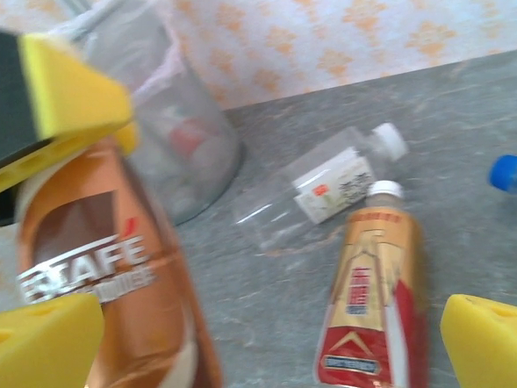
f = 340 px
The range from the camera to the brown bottle at (93, 236) is 4.6 inches.
The horizontal and vertical correction to target the brown bottle at (93, 236) is 2.4 inches to the left and 0.1 inches up.
